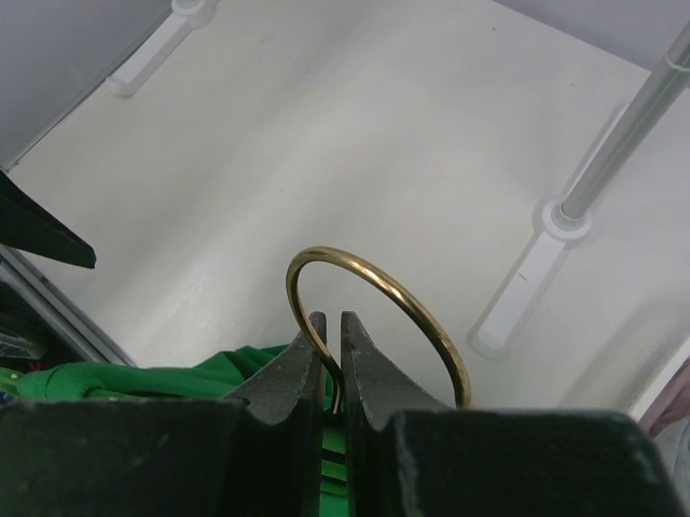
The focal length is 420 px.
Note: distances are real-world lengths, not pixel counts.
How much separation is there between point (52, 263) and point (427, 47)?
59.4 centimetres

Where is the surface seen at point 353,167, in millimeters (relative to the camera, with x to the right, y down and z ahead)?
(11, -124, 552)

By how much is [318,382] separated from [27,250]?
0.175 metres

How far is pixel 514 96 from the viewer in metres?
0.565

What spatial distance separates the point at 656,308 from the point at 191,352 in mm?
527

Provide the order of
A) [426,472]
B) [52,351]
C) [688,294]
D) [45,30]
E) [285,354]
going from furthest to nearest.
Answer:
1. [45,30]
2. [52,351]
3. [688,294]
4. [285,354]
5. [426,472]

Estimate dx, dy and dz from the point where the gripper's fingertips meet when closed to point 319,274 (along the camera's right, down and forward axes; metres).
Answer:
(-0.027, -0.006, 0.360)

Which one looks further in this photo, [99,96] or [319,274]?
[99,96]

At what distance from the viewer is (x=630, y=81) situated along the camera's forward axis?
55.6cm

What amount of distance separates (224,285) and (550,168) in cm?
43.0

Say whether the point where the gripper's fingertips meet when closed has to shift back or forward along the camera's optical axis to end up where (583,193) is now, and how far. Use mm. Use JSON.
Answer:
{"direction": "forward", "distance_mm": 268}

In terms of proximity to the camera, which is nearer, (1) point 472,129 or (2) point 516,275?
(2) point 516,275

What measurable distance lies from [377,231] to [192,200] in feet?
0.819

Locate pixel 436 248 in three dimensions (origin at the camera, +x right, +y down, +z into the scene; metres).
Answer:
(0.109, -0.017, 0.507)

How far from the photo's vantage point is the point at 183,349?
1.623ft

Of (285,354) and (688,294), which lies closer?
(285,354)

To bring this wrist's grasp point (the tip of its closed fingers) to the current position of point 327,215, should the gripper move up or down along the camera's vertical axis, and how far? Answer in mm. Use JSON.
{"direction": "up", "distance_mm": 78}

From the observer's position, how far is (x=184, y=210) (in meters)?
0.555

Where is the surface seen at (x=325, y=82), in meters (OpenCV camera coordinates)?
(-0.028, -0.257, 0.601)

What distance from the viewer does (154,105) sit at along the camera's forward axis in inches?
24.34

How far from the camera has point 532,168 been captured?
52.9cm

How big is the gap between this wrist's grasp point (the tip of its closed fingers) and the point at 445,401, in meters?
0.345

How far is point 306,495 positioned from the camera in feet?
0.217

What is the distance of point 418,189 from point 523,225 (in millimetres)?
133

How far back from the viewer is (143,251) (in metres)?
0.541

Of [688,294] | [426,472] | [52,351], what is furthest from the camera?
[52,351]

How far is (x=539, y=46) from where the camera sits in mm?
587
